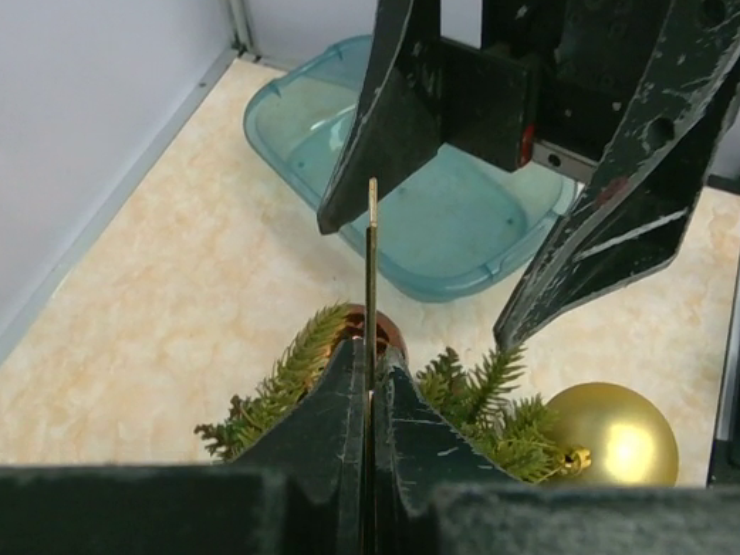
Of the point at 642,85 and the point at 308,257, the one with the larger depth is the point at 308,257.
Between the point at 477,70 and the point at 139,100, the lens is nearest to the point at 477,70.
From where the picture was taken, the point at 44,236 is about 69.9 centimeters away.
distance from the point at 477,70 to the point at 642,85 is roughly 8.1 centimeters
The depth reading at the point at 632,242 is 21.9 centimeters.
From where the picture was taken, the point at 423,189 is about 75.5 centimeters away.
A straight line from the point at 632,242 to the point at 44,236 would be 67.1 centimeters long.
